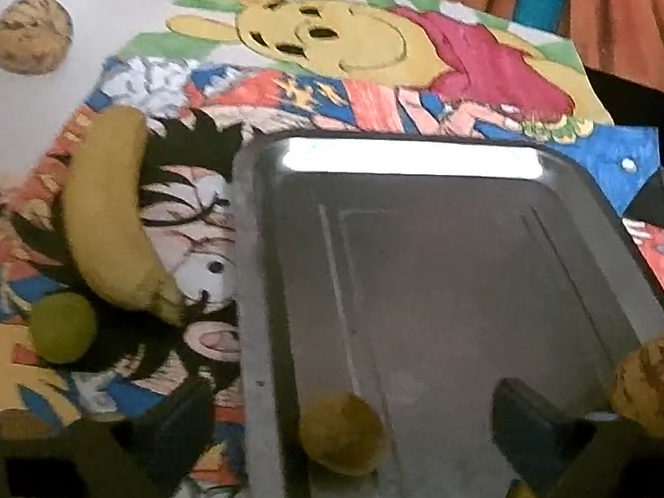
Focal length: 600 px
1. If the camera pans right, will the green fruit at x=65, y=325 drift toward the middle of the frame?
no
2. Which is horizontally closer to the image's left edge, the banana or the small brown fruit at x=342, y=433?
the banana
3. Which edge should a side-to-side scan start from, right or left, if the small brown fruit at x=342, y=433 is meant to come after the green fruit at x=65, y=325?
left
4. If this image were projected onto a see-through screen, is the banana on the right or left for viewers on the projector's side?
left
